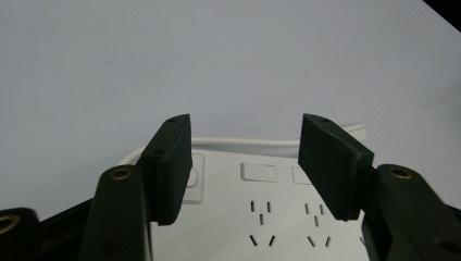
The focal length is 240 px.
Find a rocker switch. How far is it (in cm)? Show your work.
Location: (259, 173)
Edges: (240, 171), (276, 173)
Size in pixels = sqrt((276 - 240)^2 + (173 - 171)^2) = 36 px
Actual size: about 3.0 cm
Distance from the camera = focal length * actual size / size in pixels = 240 * 3.0 / 36 = 20.0 cm
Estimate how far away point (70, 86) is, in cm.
21.7
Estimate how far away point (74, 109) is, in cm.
20.8
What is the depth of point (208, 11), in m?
0.311
